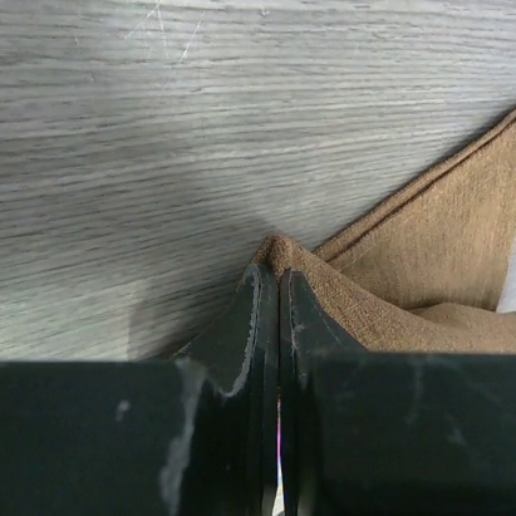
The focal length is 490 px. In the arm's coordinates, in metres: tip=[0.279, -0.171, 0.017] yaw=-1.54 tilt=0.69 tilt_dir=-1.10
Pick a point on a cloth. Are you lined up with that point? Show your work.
Cloth: at (409, 278)
Where the gripper would land if lowered vertically: (261, 264)
Gap right in the image ≈ 0.074 m
Gap up in the image ≈ -0.042 m
Image right, in the arm's axes = (cos(yaw), sin(yaw)) = (cos(-1.54), sin(-1.54)) = (0.031, -1.000)
Image up, in the arm's axes = (-sin(yaw), cos(yaw)) = (1.000, 0.031)
Move = gap right × image right + gap up × image up = 0.074 × (0.031, -1.000) + (-0.042) × (1.000, 0.031) = (-0.040, -0.075) m
Goal = tip + move = (0.279, -0.171) + (-0.040, -0.075) = (0.239, -0.246) m
Length of the move = √((-0.040)² + (-0.075)²) = 0.085 m
Lined up (within 0.02 m)? 0.085 ≥ 0.02, so no
